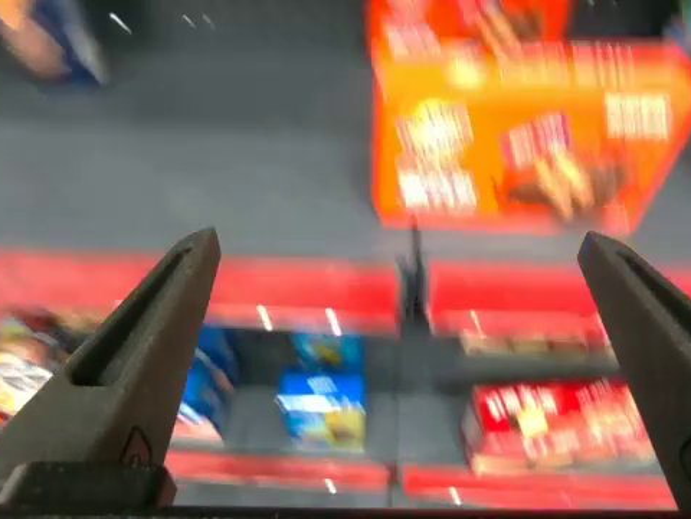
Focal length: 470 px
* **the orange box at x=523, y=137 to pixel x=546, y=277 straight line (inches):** 3.7
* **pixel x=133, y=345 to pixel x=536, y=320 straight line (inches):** 11.5
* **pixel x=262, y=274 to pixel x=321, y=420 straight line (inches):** 12.2
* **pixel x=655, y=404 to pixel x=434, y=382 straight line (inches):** 24.6
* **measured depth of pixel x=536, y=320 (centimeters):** 32.3
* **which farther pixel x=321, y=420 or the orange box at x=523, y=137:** pixel x=321, y=420
